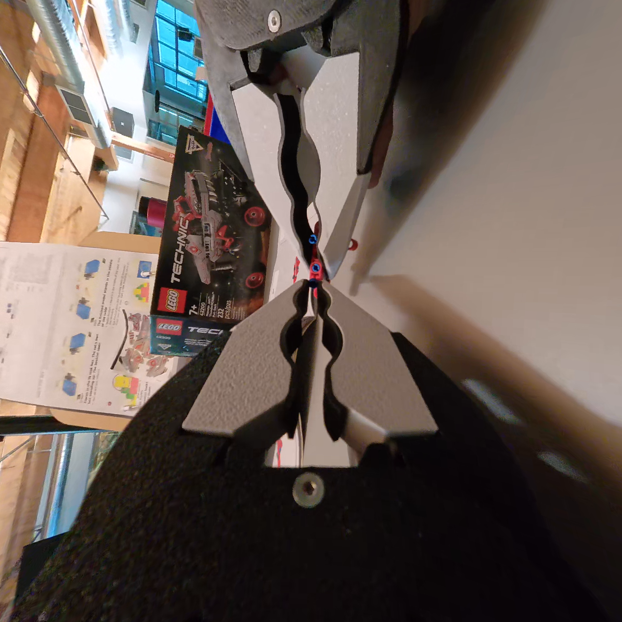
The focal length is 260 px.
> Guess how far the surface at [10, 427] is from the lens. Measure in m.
0.653 m
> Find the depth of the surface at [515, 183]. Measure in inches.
3.7 in
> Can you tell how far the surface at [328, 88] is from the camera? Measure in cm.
10.6 cm
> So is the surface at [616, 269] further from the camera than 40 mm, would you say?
Yes
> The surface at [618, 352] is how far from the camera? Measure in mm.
67 mm
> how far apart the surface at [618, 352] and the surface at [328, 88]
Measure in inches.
5.1 in
